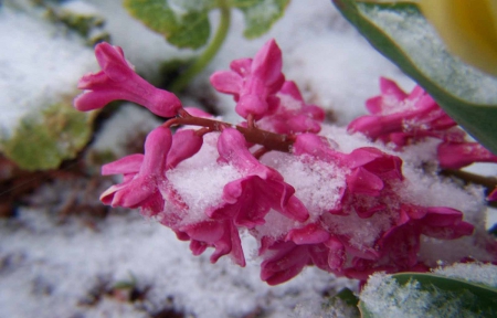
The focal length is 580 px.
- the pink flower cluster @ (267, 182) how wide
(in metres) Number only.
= 0.055
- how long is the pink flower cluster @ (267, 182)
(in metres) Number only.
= 0.098
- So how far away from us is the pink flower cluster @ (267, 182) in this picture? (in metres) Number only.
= 0.128
